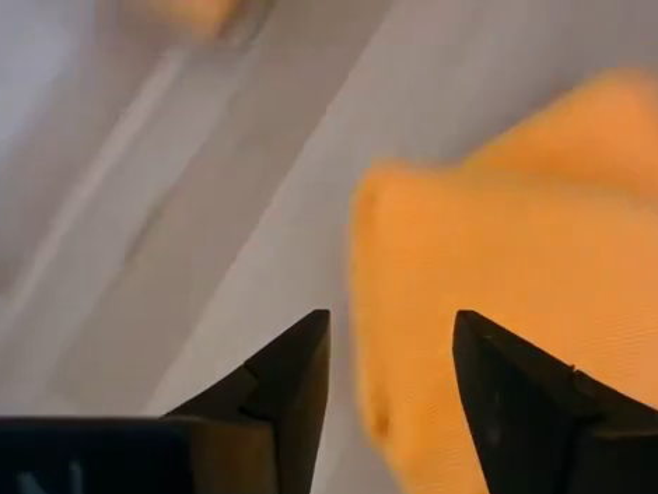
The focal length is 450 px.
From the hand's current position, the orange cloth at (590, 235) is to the right.
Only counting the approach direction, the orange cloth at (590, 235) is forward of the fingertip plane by 0.088m.
